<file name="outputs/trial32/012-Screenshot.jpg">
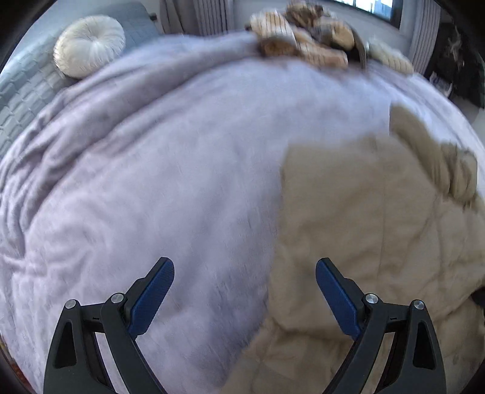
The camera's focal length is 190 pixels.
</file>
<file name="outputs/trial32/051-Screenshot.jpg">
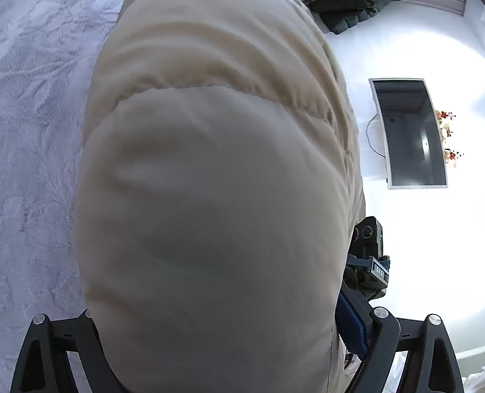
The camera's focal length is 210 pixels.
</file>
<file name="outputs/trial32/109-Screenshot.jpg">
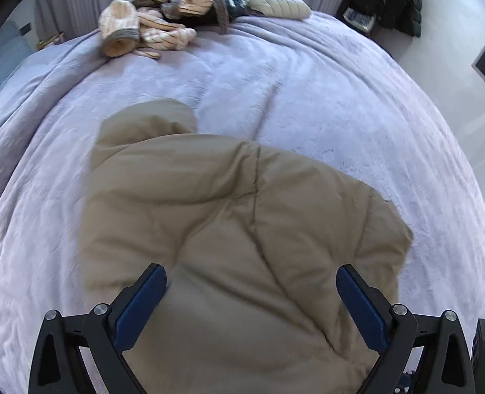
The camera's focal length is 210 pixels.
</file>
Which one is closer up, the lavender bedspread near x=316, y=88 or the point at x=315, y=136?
point at x=315, y=136

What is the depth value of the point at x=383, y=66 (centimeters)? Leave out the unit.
55.4

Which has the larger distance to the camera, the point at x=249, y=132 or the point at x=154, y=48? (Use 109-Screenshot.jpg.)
point at x=154, y=48

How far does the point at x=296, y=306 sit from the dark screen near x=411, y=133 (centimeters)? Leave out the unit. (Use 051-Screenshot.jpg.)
154.4

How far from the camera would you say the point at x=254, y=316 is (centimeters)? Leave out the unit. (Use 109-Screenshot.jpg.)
11.0

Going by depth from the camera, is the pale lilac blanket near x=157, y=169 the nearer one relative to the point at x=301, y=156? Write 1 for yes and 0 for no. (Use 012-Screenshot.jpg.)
0

